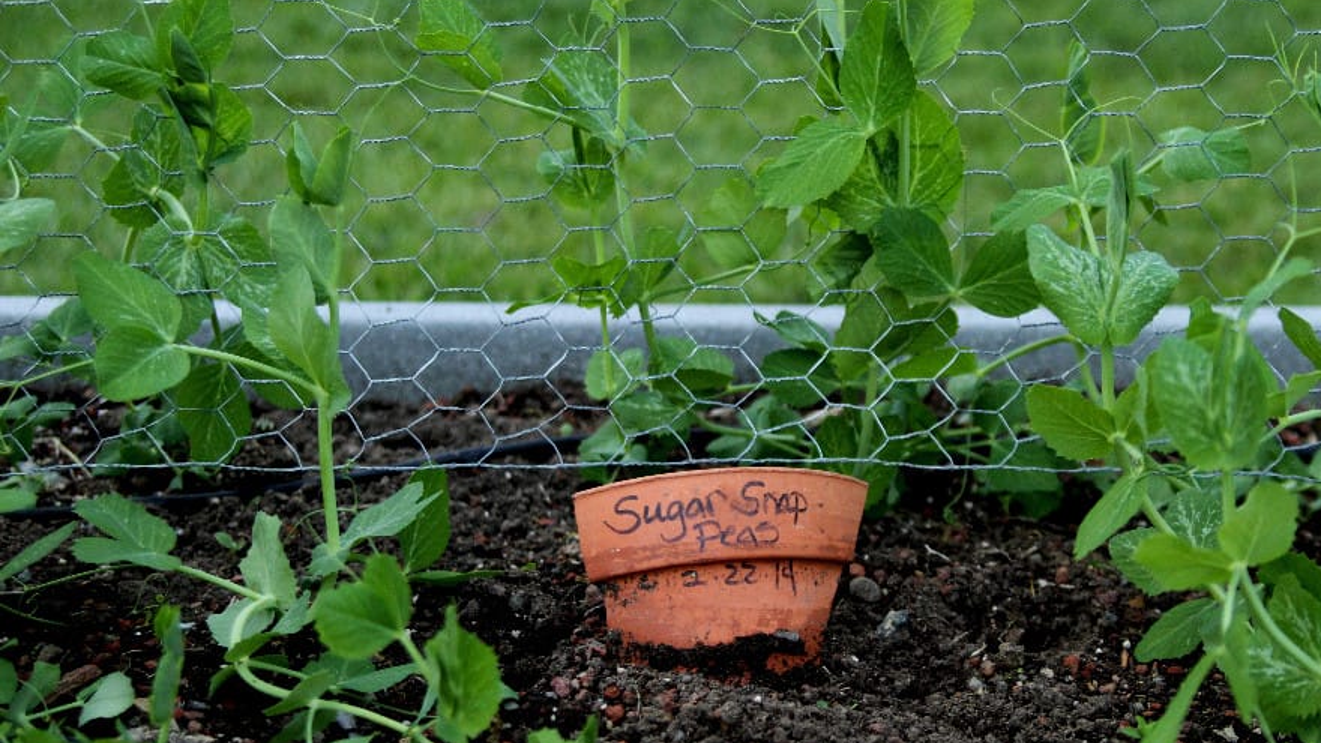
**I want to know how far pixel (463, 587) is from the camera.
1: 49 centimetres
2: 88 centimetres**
2

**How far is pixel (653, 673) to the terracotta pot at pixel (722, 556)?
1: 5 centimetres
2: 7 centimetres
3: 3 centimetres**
1

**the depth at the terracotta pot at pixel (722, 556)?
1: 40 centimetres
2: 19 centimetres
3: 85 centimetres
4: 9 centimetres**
3

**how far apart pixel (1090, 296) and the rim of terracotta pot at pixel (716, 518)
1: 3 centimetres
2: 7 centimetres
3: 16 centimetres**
3

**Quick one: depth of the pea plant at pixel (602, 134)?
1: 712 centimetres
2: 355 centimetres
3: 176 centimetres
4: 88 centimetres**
4

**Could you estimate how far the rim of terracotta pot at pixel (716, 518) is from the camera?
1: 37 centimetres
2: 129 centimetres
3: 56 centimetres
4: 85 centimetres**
4

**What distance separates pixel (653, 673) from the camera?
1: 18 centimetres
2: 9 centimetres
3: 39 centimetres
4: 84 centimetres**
4

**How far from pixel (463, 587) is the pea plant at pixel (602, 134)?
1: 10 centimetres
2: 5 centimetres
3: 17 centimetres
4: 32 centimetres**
3

